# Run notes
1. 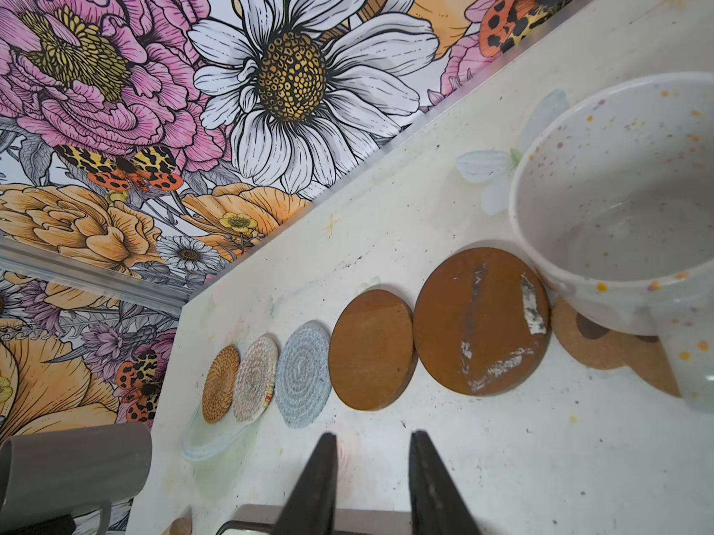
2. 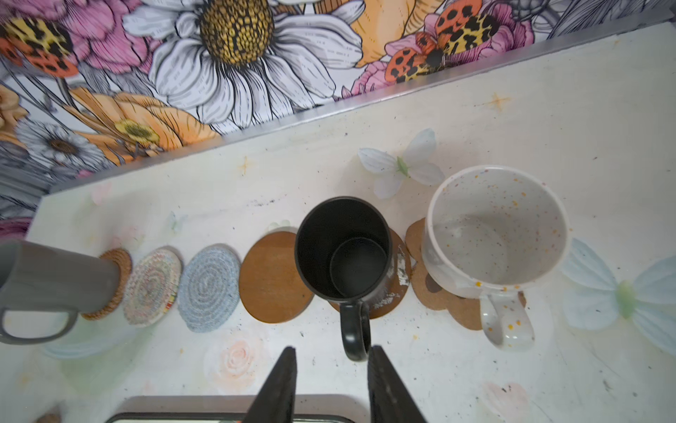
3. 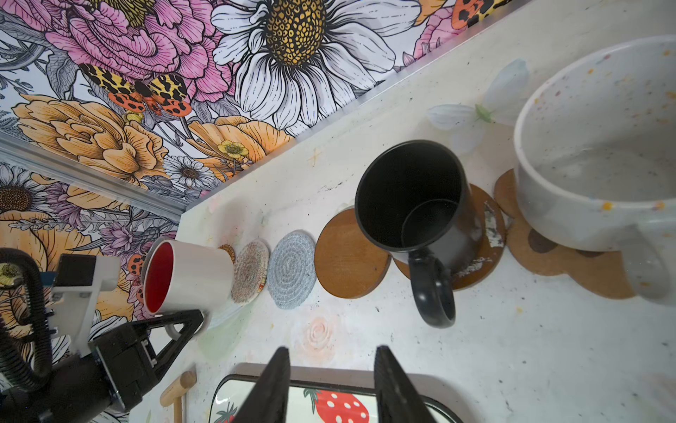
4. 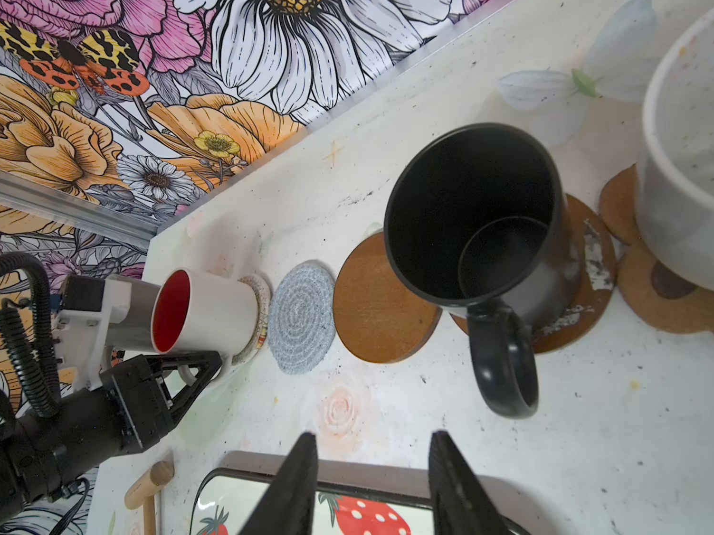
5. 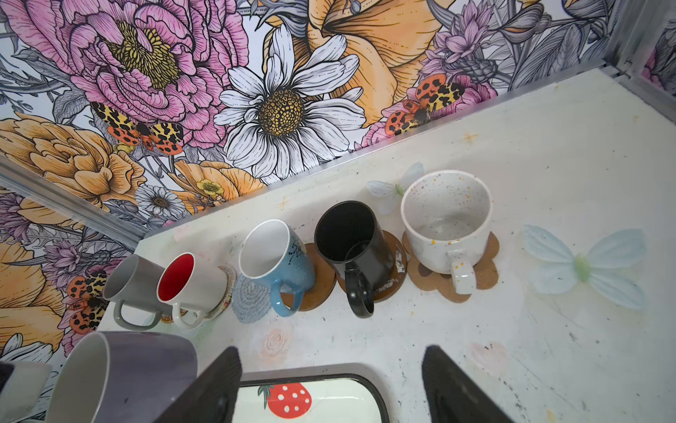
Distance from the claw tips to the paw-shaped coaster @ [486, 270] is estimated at 27.6 cm.
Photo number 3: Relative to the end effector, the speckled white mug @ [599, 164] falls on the right.
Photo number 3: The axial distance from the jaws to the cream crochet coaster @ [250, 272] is 27.3 cm.
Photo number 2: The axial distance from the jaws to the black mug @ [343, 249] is 17.6 cm.
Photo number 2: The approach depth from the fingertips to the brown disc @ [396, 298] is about 13.2 cm.
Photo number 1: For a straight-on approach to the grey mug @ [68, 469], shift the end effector 29.0 cm to the left and 21.2 cm down.
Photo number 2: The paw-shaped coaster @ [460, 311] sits 20.1 cm from the gripper's fingertips.
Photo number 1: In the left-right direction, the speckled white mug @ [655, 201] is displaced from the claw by 17.3 cm to the right.
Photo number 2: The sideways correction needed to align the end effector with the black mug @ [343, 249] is 1.8 cm to the right.
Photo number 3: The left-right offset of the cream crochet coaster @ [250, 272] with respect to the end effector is 13.6 cm to the left.
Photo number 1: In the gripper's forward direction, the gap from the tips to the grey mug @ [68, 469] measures 13.3 cm.
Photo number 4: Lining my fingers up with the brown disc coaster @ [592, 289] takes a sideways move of 13.1 cm to the right.
